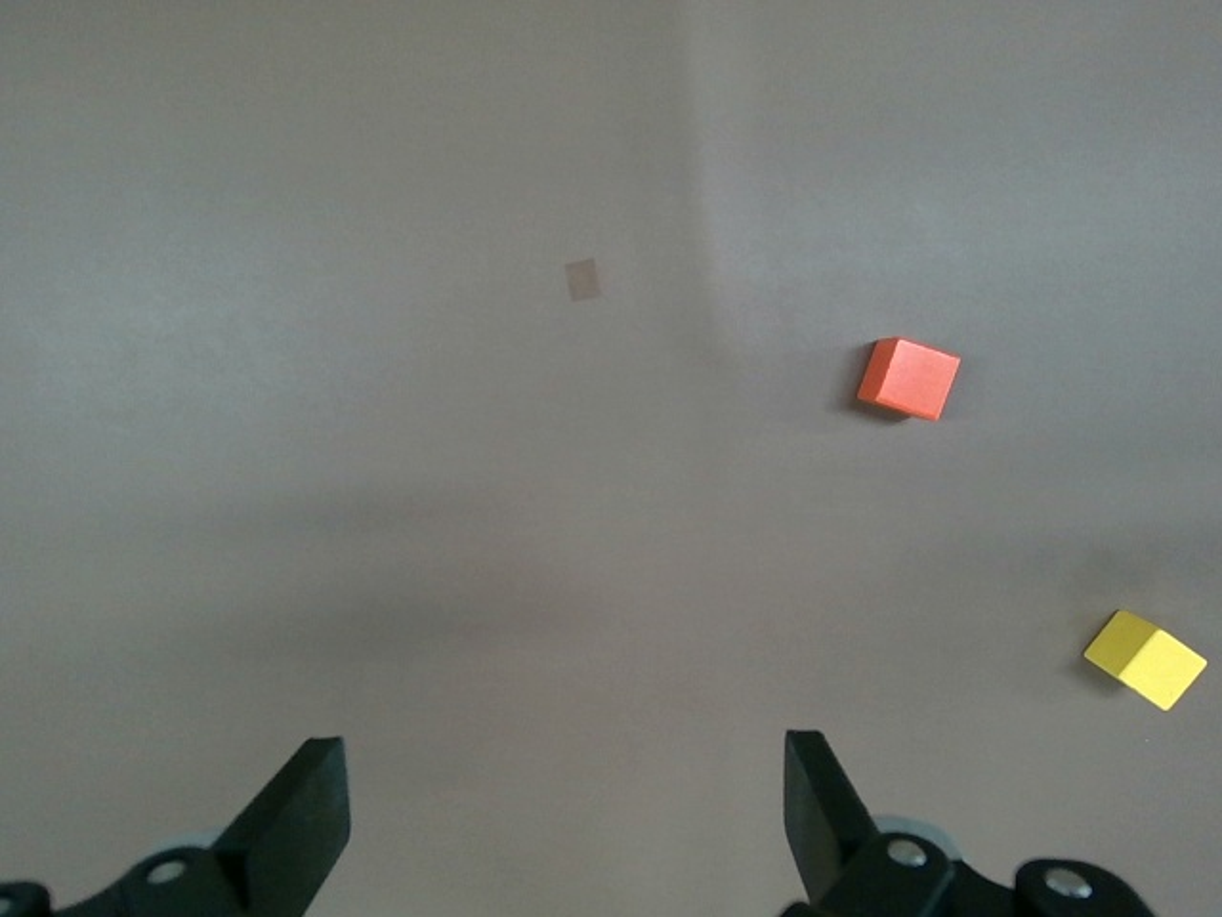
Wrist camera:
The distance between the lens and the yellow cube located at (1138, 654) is 57 cm.
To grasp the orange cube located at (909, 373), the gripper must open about 6 cm.
